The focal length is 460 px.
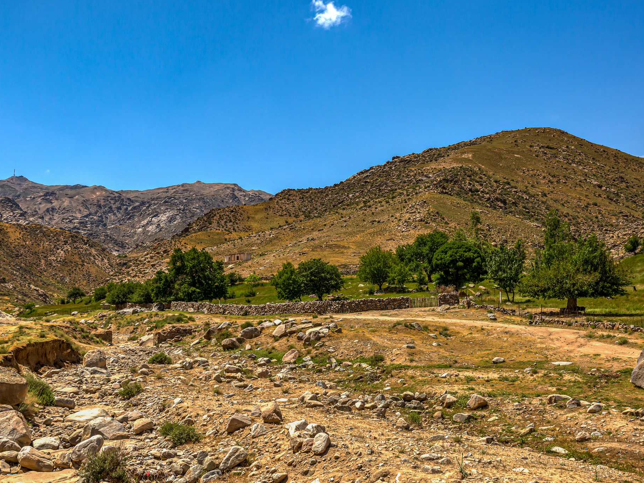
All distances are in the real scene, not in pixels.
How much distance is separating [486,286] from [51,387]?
5484 cm

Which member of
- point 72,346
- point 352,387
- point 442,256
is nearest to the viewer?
point 352,387

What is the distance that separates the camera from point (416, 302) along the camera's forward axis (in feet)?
144

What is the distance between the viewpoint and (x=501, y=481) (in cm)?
820

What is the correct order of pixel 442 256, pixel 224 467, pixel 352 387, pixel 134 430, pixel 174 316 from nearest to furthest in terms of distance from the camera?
pixel 224 467 → pixel 134 430 → pixel 352 387 → pixel 174 316 → pixel 442 256

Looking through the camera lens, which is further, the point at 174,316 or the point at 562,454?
the point at 174,316

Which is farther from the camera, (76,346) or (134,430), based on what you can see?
(76,346)

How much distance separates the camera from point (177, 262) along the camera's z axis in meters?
58.9

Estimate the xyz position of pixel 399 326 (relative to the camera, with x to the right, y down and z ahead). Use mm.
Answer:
(4928, 5396, 28477)

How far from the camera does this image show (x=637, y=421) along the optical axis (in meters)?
11.8

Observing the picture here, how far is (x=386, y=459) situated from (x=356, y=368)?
12.0m

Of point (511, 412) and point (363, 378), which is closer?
point (511, 412)

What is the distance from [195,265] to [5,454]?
1851 inches

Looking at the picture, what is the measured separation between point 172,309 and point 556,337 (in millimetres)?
40279

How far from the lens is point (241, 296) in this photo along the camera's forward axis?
68061mm

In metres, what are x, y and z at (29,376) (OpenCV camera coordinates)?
(-10.72, 4.98, 17.58)

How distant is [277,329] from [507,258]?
27.7 m

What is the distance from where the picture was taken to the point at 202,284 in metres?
57.3

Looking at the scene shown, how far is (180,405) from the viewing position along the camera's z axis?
612 inches

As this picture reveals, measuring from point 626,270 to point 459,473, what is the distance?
1415 inches

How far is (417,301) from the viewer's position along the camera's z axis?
44.1 meters

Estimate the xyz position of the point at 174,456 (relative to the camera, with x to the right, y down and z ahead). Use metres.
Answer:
(-3.56, 5.25, 11.37)

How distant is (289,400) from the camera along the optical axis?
16.5 m
